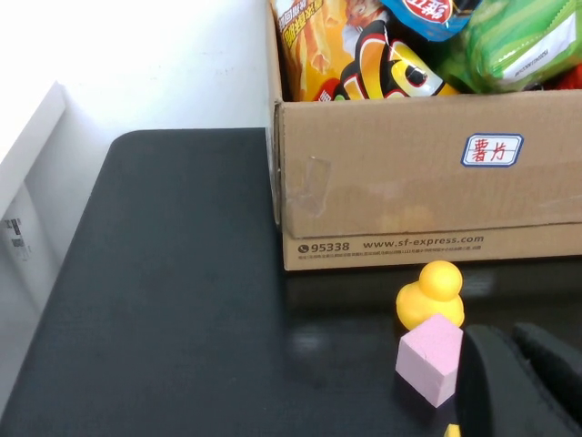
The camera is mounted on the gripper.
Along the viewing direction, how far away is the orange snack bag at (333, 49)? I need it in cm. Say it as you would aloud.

forty centimetres

